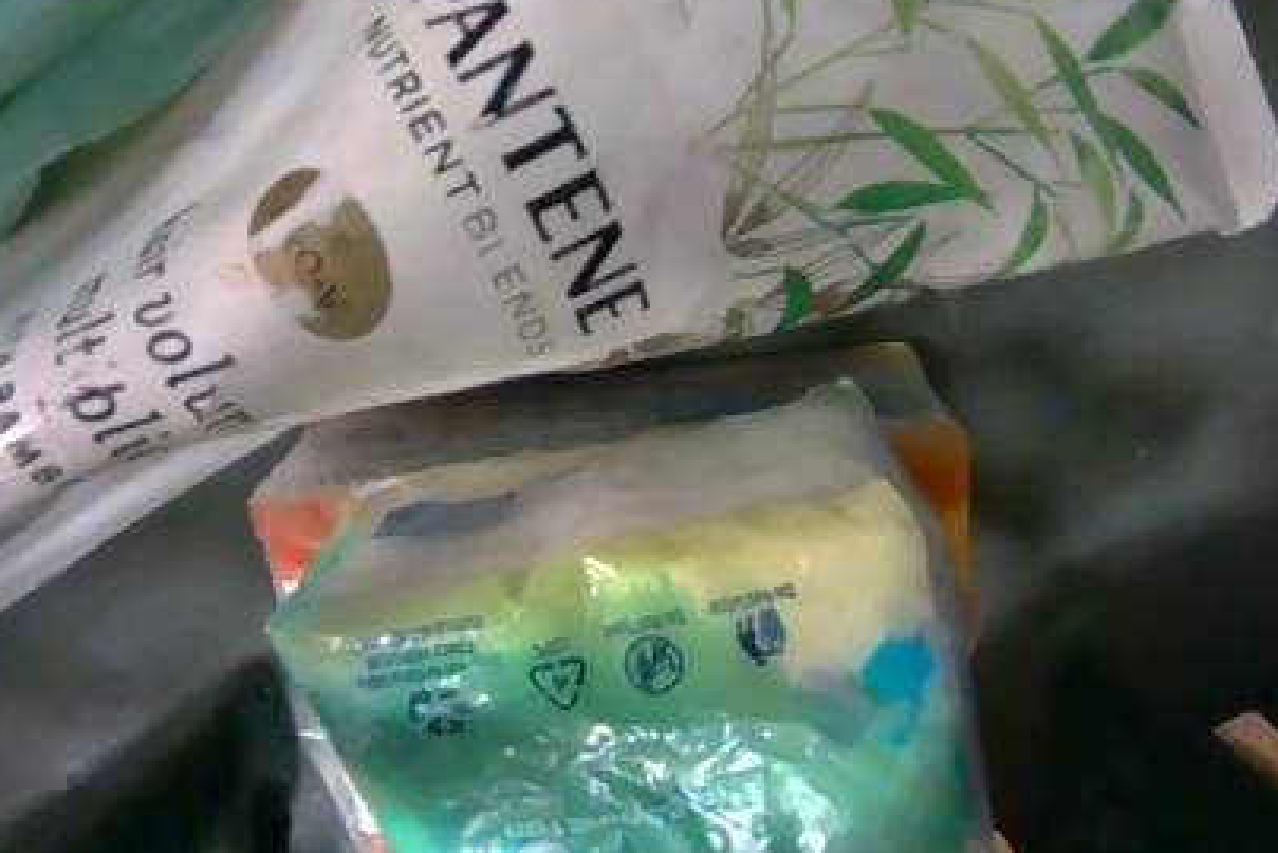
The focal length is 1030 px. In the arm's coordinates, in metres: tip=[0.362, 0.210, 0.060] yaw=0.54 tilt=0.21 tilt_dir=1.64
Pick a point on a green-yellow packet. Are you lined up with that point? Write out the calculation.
Green-yellow packet: at (648, 664)
Spot straight below the gripper: (668, 712)
Offset right in the picture ≈ -0.003 m
Offset up in the picture ≈ 0.017 m
Picture right, in the arm's axes = (cos(yaw), sin(yaw)) = (cos(0.54), sin(0.54)) = (0.858, 0.514)
Picture up, in the arm's axes = (-sin(yaw), cos(yaw)) = (-0.514, 0.858)
Move = offset right * picture right + offset up * picture up = -0.003 * (0.858, 0.514) + 0.017 * (-0.514, 0.858) = (-0.011, 0.013) m
Goal = tip + move = (0.362, 0.210) + (-0.011, 0.013) = (0.351, 0.223) m
Distance to move = sqrt((-0.011)^2 + 0.013^2) = 0.017 m
Lined up (within 0.02 m)? 0.017 < 0.02, so yes
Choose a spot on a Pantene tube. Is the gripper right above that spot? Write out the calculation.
Pantene tube: at (616, 128)
Spot straight below the gripper: (668, 712)
Offset right in the picture ≈ -0.005 m
Offset up in the picture ≈ 0.053 m
Picture right, in the arm's axes = (cos(yaw), sin(yaw)) = (cos(0.54), sin(0.54)) = (0.858, 0.514)
Picture up, in the arm's axes = (-sin(yaw), cos(yaw)) = (-0.514, 0.858)
Move = offset right * picture right + offset up * picture up = -0.005 * (0.858, 0.514) + 0.053 * (-0.514, 0.858) = (-0.032, 0.043) m
Goal = tip + move = (0.362, 0.210) + (-0.032, 0.043) = (0.330, 0.253) m
Distance to move = sqrt((-0.032)^2 + 0.043^2) = 0.054 m
Lined up (within 0.02 m)? 0.054 >= 0.02, so no
